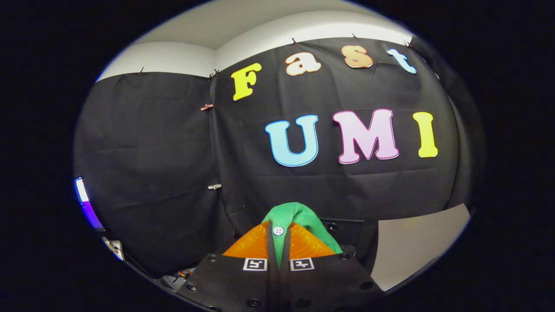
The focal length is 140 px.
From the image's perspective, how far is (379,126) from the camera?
609mm

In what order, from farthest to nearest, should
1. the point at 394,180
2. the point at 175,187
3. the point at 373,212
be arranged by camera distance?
the point at 175,187, the point at 373,212, the point at 394,180

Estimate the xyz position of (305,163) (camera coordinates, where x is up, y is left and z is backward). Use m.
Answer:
(-0.012, -0.139, -0.788)

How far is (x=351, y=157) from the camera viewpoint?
690 mm

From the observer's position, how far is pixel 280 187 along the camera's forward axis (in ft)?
2.832

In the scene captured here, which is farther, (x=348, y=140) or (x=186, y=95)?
(x=186, y=95)

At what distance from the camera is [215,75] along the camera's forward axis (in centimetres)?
98.1

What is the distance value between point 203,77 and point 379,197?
1756mm

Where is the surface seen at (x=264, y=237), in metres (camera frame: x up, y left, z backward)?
(-0.072, 0.014, -0.102)

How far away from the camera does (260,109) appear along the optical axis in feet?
2.801

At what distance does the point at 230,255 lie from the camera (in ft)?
0.237

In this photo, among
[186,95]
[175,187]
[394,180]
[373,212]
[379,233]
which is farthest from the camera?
[186,95]

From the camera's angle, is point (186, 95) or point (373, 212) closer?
point (373, 212)

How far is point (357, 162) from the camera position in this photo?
2.234 ft

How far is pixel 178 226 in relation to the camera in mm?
686

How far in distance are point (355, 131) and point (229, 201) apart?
102.3cm

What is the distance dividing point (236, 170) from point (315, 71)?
3.047 feet

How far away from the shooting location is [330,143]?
2.378 feet

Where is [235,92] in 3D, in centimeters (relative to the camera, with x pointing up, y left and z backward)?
(60.2, 34.2, -91.2)

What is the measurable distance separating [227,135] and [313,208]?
2.675 ft

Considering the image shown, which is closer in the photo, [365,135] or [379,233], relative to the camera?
[379,233]

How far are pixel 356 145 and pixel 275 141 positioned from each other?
1.516 feet

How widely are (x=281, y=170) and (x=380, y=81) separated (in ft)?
2.960
